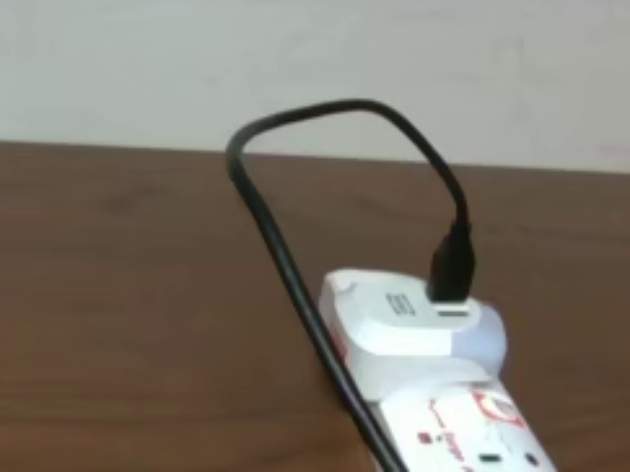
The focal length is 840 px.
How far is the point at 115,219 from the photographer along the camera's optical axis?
1.677 feet

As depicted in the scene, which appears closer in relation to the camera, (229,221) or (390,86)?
(229,221)

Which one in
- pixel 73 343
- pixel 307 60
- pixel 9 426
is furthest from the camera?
pixel 307 60

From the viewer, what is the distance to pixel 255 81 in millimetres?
607

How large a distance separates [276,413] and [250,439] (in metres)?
0.021

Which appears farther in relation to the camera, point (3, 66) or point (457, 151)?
point (457, 151)

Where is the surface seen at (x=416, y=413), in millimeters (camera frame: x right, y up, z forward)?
(39, -72, 352)

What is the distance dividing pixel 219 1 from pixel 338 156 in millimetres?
145

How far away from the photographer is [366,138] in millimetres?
646

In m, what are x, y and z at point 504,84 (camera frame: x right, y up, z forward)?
(0.131, 0.108, 0.648)

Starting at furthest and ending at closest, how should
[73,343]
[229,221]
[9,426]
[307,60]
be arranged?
[307,60], [229,221], [73,343], [9,426]

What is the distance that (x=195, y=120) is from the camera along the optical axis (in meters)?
0.612

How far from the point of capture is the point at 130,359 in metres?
0.388

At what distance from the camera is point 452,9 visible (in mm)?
613

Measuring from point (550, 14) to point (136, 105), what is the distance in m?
0.294

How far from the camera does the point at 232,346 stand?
411 millimetres

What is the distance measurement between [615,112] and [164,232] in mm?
364

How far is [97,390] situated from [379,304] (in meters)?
0.130

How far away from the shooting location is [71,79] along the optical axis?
22.70 inches

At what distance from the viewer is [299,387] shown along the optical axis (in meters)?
0.390

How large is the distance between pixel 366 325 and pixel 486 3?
33.1 cm

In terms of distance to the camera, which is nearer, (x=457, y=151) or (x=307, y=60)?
(x=307, y=60)

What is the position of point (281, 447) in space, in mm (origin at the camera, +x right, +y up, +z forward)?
(-15, -88, 352)
